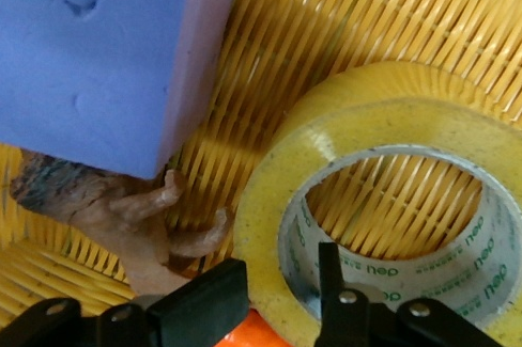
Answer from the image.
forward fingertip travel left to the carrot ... 9 mm
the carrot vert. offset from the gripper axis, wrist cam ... down: 42 mm
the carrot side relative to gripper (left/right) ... left
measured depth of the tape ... 143 mm
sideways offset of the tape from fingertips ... right: 80 mm
